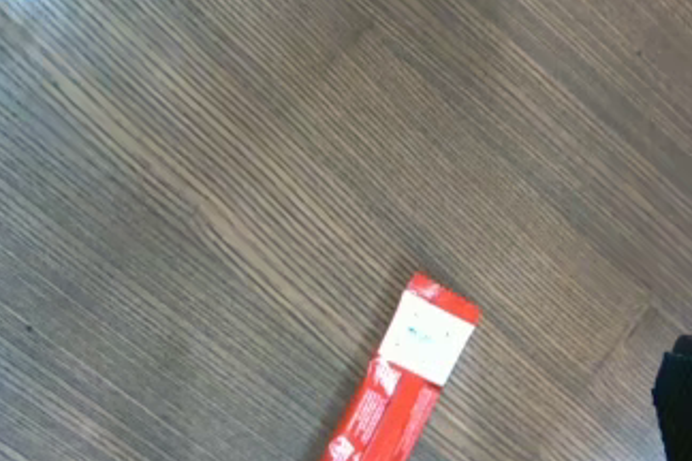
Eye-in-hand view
The sideways correction needed to align the end effector with the red packet is 1 in right.
